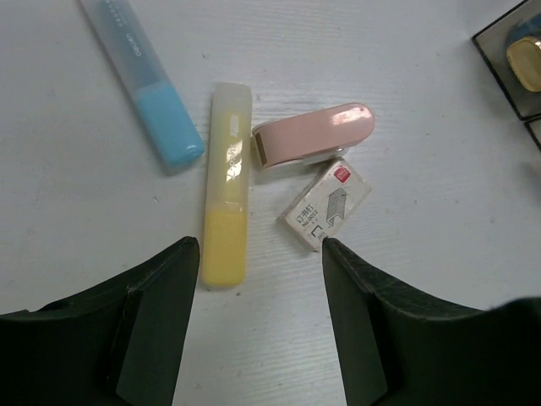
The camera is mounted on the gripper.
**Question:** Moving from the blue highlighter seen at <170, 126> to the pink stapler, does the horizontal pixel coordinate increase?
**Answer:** Yes

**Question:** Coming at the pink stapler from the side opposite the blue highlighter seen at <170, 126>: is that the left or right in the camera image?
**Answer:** Right

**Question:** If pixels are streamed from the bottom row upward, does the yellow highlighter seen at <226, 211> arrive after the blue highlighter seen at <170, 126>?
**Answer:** No

